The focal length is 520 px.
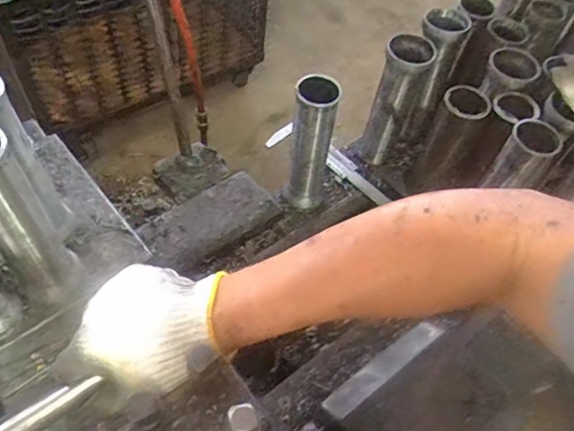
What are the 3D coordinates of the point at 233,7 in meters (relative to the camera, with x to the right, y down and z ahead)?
(-0.174, -0.676, 1.678)

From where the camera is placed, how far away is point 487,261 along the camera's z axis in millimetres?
311

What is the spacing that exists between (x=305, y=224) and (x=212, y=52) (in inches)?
51.37

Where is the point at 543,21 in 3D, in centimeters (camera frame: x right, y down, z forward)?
(35.2, -26.6, 70.6)

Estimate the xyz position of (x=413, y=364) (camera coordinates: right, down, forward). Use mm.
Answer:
(109, 129, 446)

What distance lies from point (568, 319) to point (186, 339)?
0.759ft

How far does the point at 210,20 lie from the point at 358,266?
5.121 feet

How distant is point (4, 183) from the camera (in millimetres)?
388

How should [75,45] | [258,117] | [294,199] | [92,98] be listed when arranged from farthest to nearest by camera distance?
[258,117], [92,98], [75,45], [294,199]

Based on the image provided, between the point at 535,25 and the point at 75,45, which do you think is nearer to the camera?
the point at 535,25

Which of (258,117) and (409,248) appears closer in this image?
(409,248)

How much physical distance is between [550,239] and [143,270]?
0.276 m

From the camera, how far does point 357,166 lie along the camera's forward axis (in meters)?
0.724

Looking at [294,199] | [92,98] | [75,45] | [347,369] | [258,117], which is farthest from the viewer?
[258,117]

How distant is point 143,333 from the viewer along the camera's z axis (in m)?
0.347

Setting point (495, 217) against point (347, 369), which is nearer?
point (495, 217)

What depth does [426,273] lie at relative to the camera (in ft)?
1.064

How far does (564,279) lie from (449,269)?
6.3 cm

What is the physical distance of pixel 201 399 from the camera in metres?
0.349

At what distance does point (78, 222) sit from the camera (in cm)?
55.6

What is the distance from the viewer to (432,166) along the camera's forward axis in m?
0.651

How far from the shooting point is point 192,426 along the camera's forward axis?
330 millimetres

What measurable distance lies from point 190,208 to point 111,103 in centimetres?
124.4
